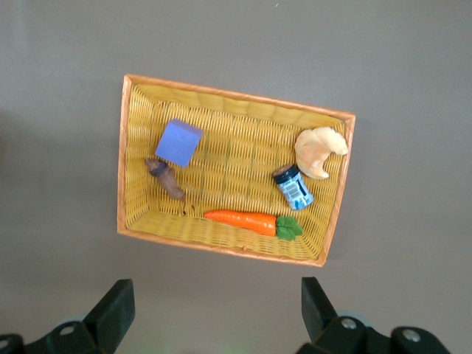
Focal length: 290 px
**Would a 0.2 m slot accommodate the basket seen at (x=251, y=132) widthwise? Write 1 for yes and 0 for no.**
0

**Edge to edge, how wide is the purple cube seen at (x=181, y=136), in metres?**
0.058 m.

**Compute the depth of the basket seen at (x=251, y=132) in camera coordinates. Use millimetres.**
540 mm.

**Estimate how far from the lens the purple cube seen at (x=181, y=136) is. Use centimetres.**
48.0 cm.

